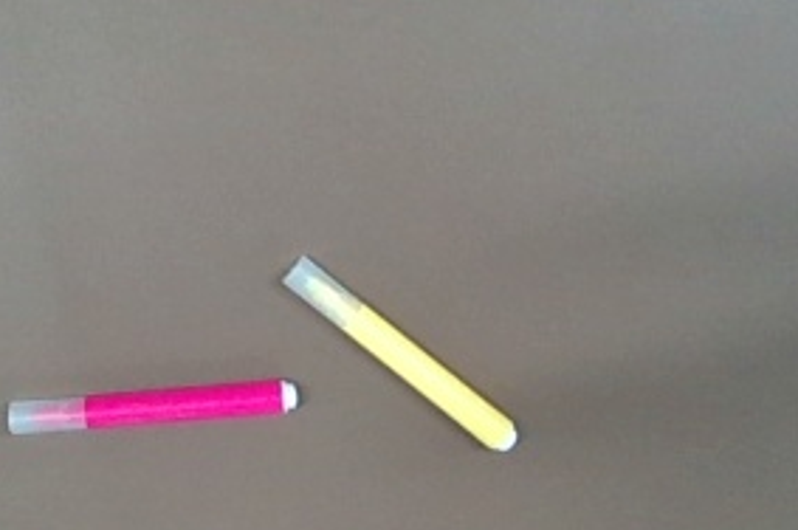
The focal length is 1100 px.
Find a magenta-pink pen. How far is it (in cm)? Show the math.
Location: (226, 398)
Opposite edges: (8, 419), (298, 394)
Size in pixels = sqrt((298 - 8)^2 + (419 - 394)^2) = 291 px
Real size: about 13.6 cm
Depth = focal length * real size / size in pixels = 1100 * 13.6 / 291 = 51.4 cm
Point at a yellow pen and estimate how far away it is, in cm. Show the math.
Location: (308, 280)
Opposite edges: (294, 269), (511, 444)
Size in pixels = sqrt((511 - 294)^2 + (444 - 269)^2) = 279 px
Real size: about 13.1 cm
Depth = focal length * real size / size in pixels = 1100 * 13.1 / 279 = 51.6 cm
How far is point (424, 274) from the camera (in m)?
0.499
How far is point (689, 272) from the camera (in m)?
0.500
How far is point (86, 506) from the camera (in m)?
0.522
